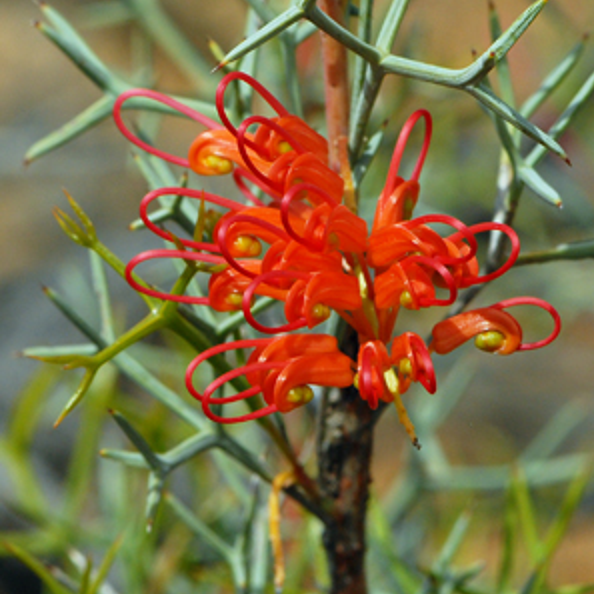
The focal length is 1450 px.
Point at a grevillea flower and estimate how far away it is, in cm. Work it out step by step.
Position in the image: (319, 265)
Opposite edges: (115, 117), (531, 349)
Size in the image = √((531 - 115)² + (349 - 117)²) = 476 px
True size ≈ 5.1 cm
Depth = focal length × true size / size in the image = 1450 × 5.1 / 476 = 15.5 cm
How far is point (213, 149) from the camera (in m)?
0.160
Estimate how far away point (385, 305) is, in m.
0.155
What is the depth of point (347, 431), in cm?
17.0
